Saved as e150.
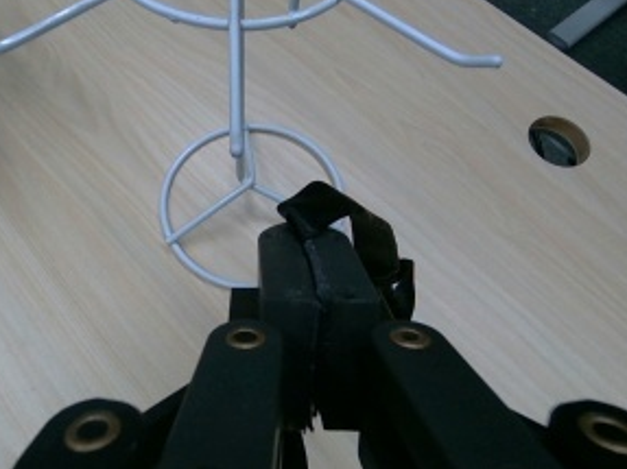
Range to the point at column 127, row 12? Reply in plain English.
The point at column 127, row 12 sits about 41.3 cm away.
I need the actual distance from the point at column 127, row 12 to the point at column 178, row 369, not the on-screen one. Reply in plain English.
~32.3 cm
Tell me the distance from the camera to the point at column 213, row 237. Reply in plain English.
Maybe 33.6 cm.
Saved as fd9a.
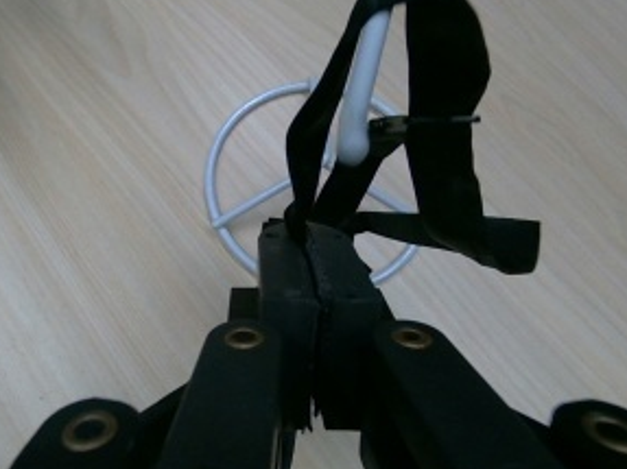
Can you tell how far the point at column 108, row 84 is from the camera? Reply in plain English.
28.9 cm from the camera.
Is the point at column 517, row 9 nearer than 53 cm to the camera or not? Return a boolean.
True
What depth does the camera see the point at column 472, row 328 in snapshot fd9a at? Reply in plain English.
Its depth is about 27.6 cm.
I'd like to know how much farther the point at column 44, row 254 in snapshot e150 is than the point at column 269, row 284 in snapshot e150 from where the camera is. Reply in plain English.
Depth difference is 22.9 cm.
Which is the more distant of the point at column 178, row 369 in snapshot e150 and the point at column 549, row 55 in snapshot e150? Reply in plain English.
the point at column 549, row 55 in snapshot e150
